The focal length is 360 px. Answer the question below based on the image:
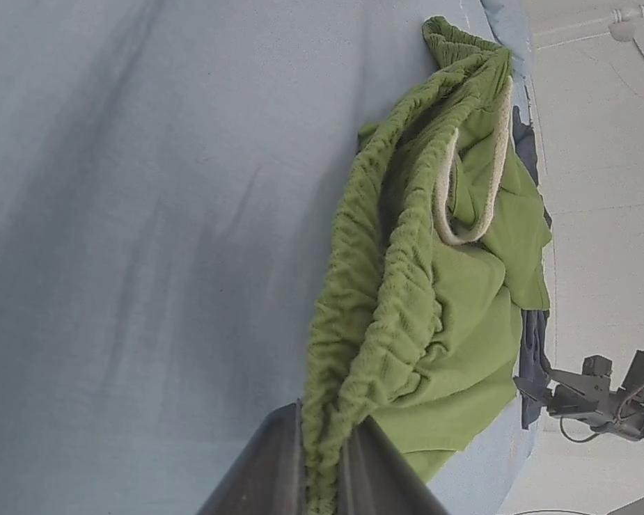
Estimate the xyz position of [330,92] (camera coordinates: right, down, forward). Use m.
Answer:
(0.004, -0.068, 0.139)

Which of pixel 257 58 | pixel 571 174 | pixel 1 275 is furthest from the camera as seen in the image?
pixel 571 174

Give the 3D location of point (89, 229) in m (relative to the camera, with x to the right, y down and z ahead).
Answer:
(-0.049, -0.005, 0.067)

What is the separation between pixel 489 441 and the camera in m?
0.401

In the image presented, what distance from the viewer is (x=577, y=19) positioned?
1015mm

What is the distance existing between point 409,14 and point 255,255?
0.747ft

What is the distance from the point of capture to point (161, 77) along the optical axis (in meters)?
0.080

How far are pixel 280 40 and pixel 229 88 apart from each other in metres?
0.035

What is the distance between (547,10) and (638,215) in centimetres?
101.7

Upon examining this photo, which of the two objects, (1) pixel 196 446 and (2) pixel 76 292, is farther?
(1) pixel 196 446

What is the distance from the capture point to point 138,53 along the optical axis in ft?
0.241

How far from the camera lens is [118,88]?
7.0 cm

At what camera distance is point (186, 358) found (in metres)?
0.086

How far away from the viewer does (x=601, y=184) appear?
87.9 cm

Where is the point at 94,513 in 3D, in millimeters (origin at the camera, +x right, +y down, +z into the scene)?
(-49, 58, 62)

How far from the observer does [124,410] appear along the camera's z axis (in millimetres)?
72

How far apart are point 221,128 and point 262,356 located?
0.224 ft

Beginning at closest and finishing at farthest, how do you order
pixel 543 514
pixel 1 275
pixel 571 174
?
pixel 1 275 < pixel 543 514 < pixel 571 174

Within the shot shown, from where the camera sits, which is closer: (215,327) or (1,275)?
(1,275)

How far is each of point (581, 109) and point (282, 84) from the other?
127.2cm

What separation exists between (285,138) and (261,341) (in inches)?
2.61

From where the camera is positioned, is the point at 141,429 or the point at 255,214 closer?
the point at 141,429

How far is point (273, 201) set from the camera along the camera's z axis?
4.45 inches
